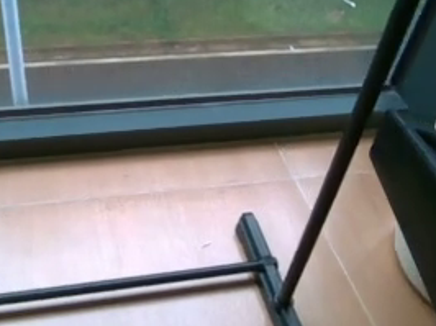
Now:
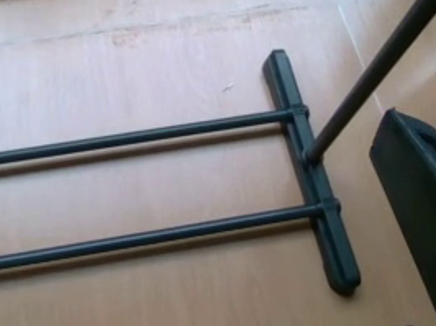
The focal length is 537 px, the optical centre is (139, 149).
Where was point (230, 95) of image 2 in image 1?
[208, 251]
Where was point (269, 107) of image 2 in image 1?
[242, 259]
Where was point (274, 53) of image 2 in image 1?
[244, 215]
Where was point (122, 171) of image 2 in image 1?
[113, 314]
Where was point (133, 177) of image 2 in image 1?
[123, 320]
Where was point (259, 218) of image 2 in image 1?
out of view
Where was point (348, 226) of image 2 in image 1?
out of view
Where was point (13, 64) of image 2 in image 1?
[19, 222]
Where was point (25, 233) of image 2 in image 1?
out of view
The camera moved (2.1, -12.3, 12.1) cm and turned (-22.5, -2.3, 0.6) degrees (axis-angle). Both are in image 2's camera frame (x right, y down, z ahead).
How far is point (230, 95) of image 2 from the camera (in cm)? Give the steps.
Match in image 1: (208, 251)
Lens distortion: small
With the camera's turn undone = (208, 251) rotated by (22.5, 2.3, -0.6) degrees = (231, 36)
Shift in y = 36 - 95 = -59 px
Pixels from centre = 36 - 149 = -113 px
Depth = (focal length * move down - pixels from centre * move ahead) / shift = (537 * (-12.3) - (-113) * 12.1) / (-59) = (-6605.1 - (-1367.3)) / (-59) = -5237.8 / (-59) = 88.8 cm
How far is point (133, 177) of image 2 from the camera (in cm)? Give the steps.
Match in image 1: (123, 320)
Lens distortion: small
With the camera's turn undone = (123, 320) rotated by (22.5, 2.3, -0.6) degrees = (146, 104)
Shift in y = 104 - 177 = -73 px
Pixels from centre = 104 - 149 = -45 px
Depth = (focal length * move down - pixels from centre * move ahead) / shift = (537 * (-12.3) - (-45) * 12.1) / (-73) = (-6605.1 - (-544.5)) / (-73) = -6060.6 / (-73) = 83.0 cm
